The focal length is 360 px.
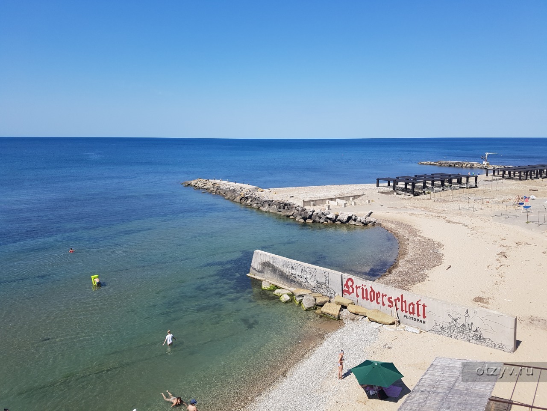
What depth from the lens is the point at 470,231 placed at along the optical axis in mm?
35906

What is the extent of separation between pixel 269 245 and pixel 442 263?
1573cm

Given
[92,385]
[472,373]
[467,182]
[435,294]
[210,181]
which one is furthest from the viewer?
[210,181]

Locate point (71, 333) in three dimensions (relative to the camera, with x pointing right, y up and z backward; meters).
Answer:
(-11.55, -7.29, -20.56)

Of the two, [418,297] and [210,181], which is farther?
[210,181]

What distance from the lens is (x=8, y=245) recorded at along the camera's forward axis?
36.2 meters

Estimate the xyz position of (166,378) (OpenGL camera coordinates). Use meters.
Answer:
(-4.97, -8.00, -16.69)

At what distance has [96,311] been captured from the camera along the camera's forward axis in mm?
23031

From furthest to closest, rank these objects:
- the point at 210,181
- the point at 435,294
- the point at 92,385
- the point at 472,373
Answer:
the point at 210,181 → the point at 435,294 → the point at 92,385 → the point at 472,373

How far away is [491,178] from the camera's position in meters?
77.6

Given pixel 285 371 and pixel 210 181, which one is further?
pixel 210 181

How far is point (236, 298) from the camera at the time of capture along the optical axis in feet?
81.1

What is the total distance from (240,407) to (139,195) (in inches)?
2275

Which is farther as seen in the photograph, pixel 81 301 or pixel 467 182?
pixel 467 182

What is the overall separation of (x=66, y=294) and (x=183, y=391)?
47.6 ft

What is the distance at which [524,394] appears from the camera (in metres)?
13.4

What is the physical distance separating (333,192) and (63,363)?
49943 mm

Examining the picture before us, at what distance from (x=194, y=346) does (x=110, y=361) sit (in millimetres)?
4168

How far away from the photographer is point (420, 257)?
30.4 metres

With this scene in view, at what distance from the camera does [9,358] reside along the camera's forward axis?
1828 centimetres

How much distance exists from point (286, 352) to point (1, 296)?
20854 millimetres

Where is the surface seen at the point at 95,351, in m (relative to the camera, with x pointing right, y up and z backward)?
(-9.36, -7.63, -18.86)

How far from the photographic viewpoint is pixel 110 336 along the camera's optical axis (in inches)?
795
